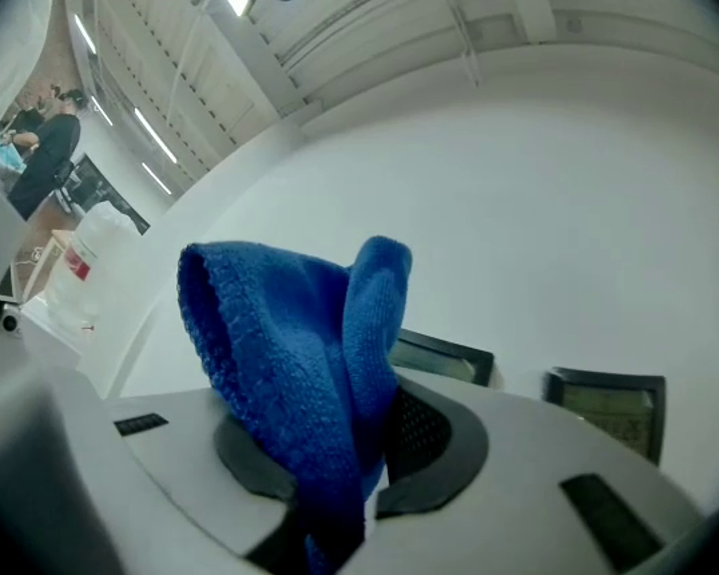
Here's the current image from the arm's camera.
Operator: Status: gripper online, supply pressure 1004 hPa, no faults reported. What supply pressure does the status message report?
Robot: 1004 hPa
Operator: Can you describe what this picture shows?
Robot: A gripper's dark fingertips hold a bunched blue fabric in front of a white wall, with two dark-framed displays behind it and a person and a large clear bottle off to the left.
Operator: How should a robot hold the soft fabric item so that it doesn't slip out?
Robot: Pinch a thick fold firmly
Operator: Of the point at <282, 344> and the surface at <479, 151>, which sits deeper in the scene?
Robot: the surface at <479, 151>
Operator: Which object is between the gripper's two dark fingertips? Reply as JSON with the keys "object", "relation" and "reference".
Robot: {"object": "blue fabric", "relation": "between", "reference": "gripper fingertips"}
